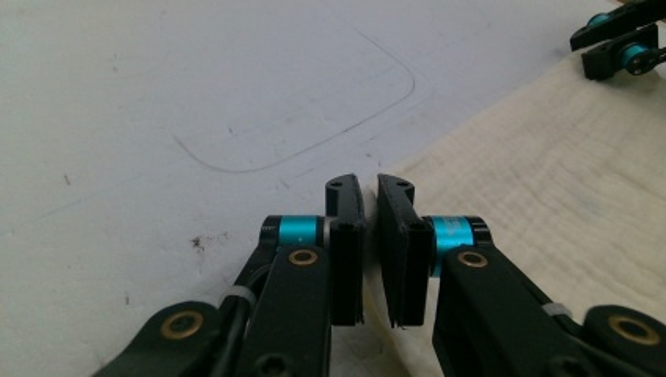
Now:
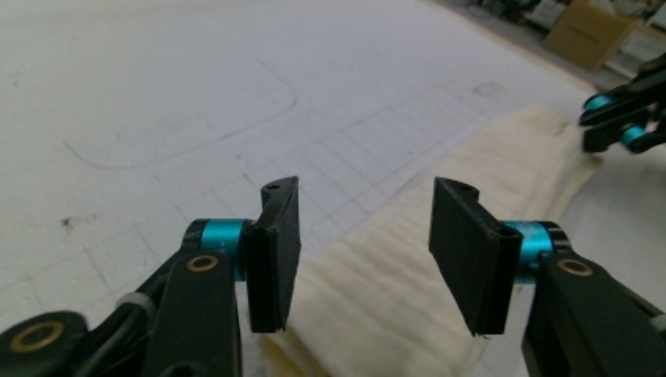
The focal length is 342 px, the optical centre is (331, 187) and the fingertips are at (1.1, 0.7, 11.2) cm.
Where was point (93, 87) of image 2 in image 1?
[193, 70]
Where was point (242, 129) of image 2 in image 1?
[364, 120]
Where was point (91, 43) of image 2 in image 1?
[182, 18]
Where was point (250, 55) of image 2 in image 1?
[352, 29]
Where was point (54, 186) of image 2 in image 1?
[175, 195]
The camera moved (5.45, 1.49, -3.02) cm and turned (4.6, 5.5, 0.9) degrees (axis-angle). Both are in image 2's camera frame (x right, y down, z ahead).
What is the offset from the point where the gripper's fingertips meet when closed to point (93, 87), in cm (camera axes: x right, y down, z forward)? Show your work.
Same point in image 1: (193, 70)
Lens distortion: small
Without the rotation = (193, 70) rotated by (-4.6, -5.5, -0.9) degrees = (155, 98)
Shift in x = 155 − 93 = 62 px
Pixels from centre = 155 − 331 = -176 px
Depth = (focal length × move right − pixels from centre × move ahead) ÷ shift = (342 × 5.45 − (-176) × (-3.02)) ÷ 62 = (1863.9 − 531.52) ÷ 62 = 1332.38 ÷ 62 = 21.5 cm
Right of the camera ≈ -15.2 cm
Down from the camera ≈ -6.4 cm
Offset = (right, down, depth) − fingertips = (-15.2, -6.4, 21.5) − (1.1, 0.7, 11.2) = (-16.3, -7.1, 10.3) cm
Between the fingers? no
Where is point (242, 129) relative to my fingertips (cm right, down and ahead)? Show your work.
Same point in image 1: (364, 120)
Lens distortion: small
Without the rotation = (364, 120) rotated by (-4.6, -5.5, -0.9) degrees = (330, 148)
Shift in x = 330 − 242 = 88 px
Pixels from centre = 330 − 331 = -1 px
Depth = (focal length × move right − pixels from centre × move ahead) ÷ shift = (342 × 5.45 − (-1) × (-3.02)) ÷ 88 = (1863.9 − 3.02) ÷ 88 = 1860.88 ÷ 88 = 21.1 cm
Right of the camera = (x − centre x) × depth ÷ focal length = (242 − 331) × 21.1 ÷ 342 = -5.5 cm
Down from the camera = (y − centre y) × depth ÷ focal length = (129 − 187) × 21.1 ÷ 342 = -3.6 cm
Offset = (right, down, depth) − fingertips = (-5.5, -3.6, 21.1) − (1.1, 0.7, 11.2) = (-6.6, -4.3, 9.9) cm
Between the fingers? no
